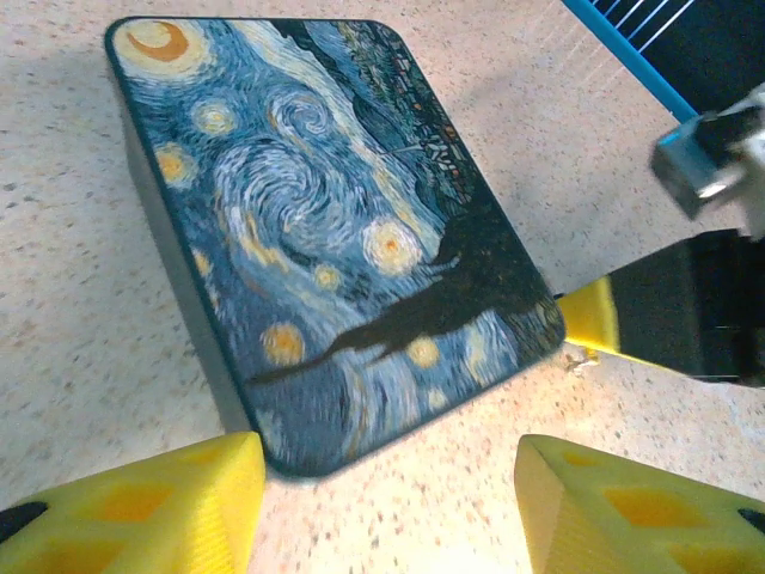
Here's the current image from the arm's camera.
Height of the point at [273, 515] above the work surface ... 0.000 m
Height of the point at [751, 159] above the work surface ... 0.122 m
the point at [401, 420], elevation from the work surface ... 0.074 m
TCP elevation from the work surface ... 0.119 m
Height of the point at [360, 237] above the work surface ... 0.074 m
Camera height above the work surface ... 0.211 m
